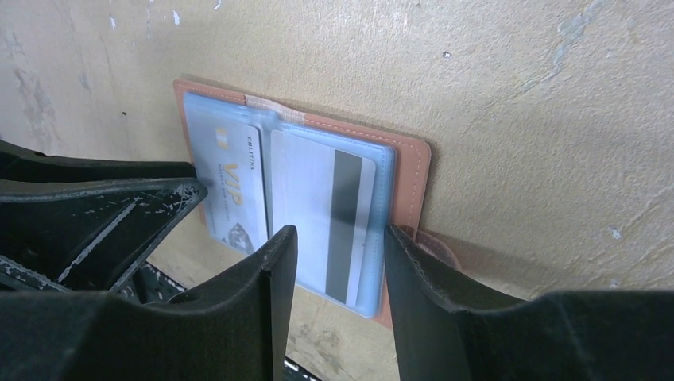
Where does the whitish credit card located at (223, 139) sit laterally compared with the fingertips in cm?
6.2 left
Give the lateral move that would center the gripper on the striped credit card located at (321, 176). Measure in cm.
0.8 left
How far should the end effector advance along its axis to be level with the striped credit card located at (321, 176) in cm?
2.4
How much farther forward along the approach axis is the whitish credit card located at (223, 139) than the fingertips in cm?
5.6
